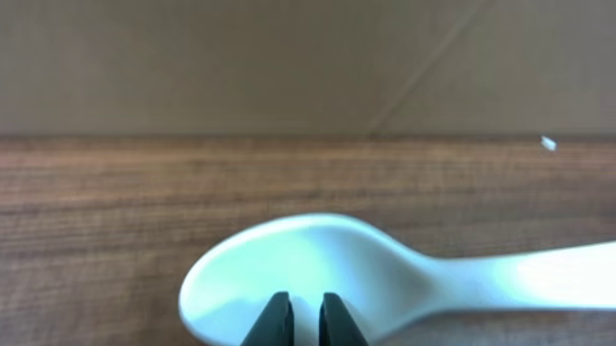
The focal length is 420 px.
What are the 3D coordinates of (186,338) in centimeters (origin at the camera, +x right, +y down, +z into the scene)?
(-2.8, 3.8, 9.8)

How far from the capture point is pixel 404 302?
0.119 metres

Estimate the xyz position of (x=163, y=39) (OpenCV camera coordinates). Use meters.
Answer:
(-0.032, -0.030, 0.093)

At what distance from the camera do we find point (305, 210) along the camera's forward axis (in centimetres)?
12.5

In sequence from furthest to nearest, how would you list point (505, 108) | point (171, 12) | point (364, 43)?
point (505, 108), point (364, 43), point (171, 12)

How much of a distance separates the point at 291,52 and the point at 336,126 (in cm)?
3.7

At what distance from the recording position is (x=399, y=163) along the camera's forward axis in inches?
5.73

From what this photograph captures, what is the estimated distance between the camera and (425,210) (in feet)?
0.457

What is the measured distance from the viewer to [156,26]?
0.294 feet

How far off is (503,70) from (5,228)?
143 millimetres

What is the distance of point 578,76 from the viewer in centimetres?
14.5

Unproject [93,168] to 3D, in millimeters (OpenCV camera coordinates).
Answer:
(-56, -1, 110)

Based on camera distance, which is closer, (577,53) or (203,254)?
(203,254)

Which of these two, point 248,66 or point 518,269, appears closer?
point 248,66

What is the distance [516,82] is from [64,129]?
0.137 m

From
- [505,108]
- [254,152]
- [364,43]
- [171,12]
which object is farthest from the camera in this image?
[505,108]

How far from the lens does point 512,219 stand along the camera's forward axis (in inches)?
5.92

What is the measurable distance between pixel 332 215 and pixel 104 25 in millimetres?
77

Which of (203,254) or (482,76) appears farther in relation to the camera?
(482,76)

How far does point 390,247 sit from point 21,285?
9.3cm

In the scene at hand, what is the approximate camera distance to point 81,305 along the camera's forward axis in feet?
0.309

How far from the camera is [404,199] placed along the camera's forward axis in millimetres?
139

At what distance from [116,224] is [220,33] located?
0.176 feet
